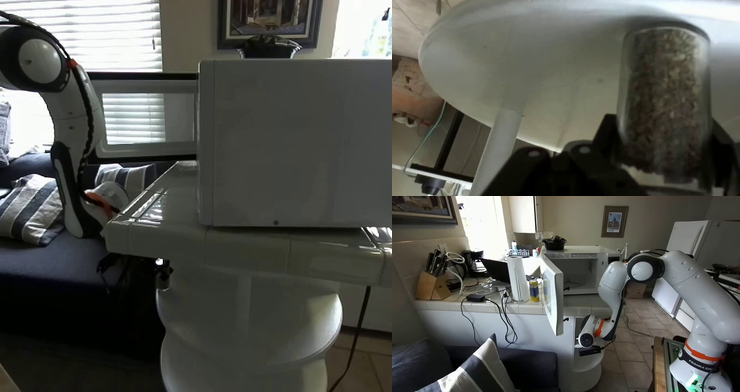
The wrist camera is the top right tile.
> Tell me which of pixel (576, 25) and the jar at (668, 99) is more distant from the lens.
pixel (576, 25)
> Please compare pixel (497, 3) and the shelf at (533, 68) and say which is nearer to the camera.
pixel (497, 3)
> Please compare pixel (460, 147) and pixel (625, 100) and say which is nearer to the camera.
pixel (625, 100)
> In terms of depth, which comes first from the camera: pixel (481, 86) or pixel (395, 7)?
pixel (481, 86)
> For this image, is pixel (460, 133) less than 100 centimetres away from the camera? True or false?
false
> Pixel (497, 3) is how far from the shelf at (533, 68)? No need to be exact.
7 centimetres
> Say how far pixel (460, 147) is from the jar at (668, 99). No need to be exact.
270 centimetres
